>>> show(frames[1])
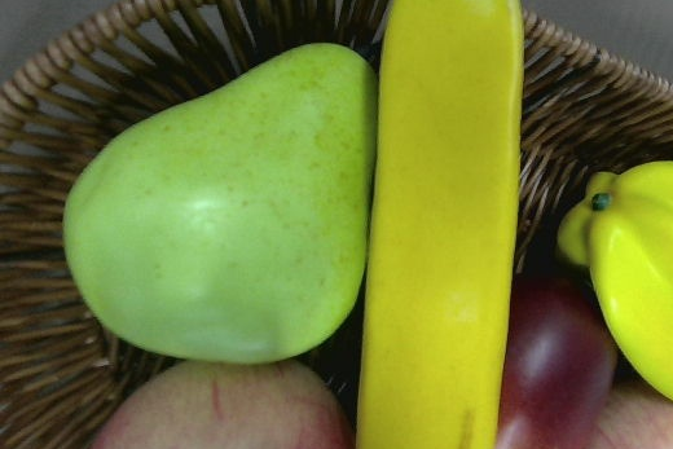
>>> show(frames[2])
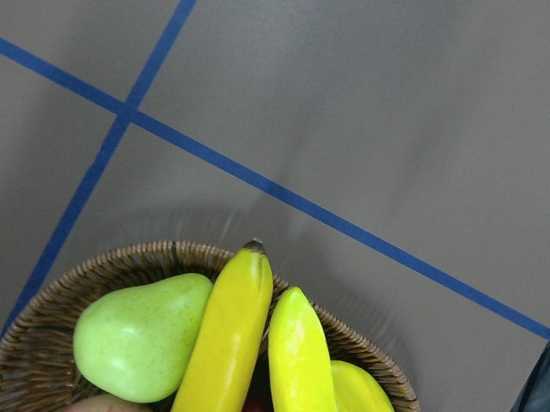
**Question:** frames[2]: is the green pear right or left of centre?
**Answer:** left

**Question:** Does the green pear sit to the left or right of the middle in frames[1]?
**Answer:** left

